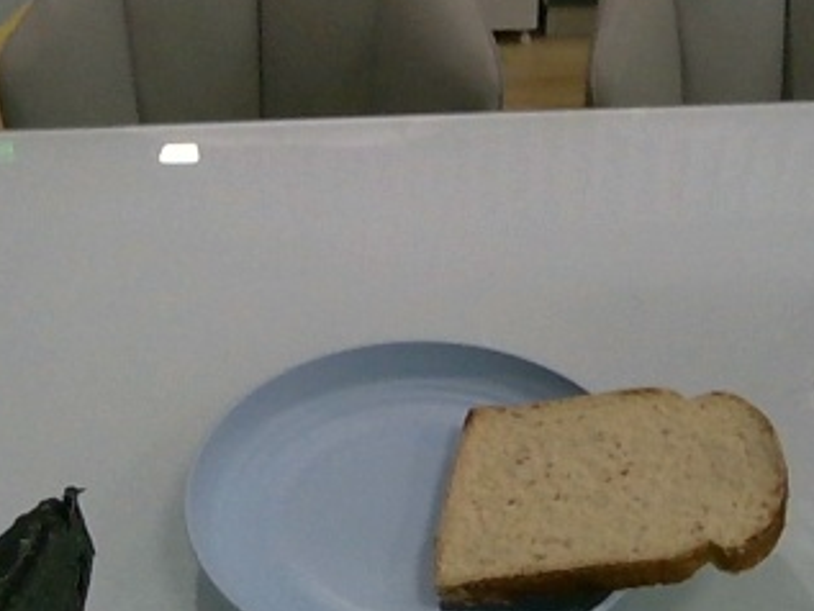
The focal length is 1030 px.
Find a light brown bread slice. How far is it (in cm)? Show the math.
Position in the image: (597, 494)
Endpoints: (444, 512), (786, 472)
Span in the image = √((786 - 444)² + (512 - 472)²) = 344 px
Real span ≈ 13.3 cm
Depth = focal length × real span / span in the image = 1030 × 13.3 / 344 = 39.8 cm
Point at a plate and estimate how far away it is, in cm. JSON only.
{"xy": [317, 483], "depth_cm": 46.8}
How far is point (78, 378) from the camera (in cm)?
55.0
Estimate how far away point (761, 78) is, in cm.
102.5
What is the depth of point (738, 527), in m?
0.370
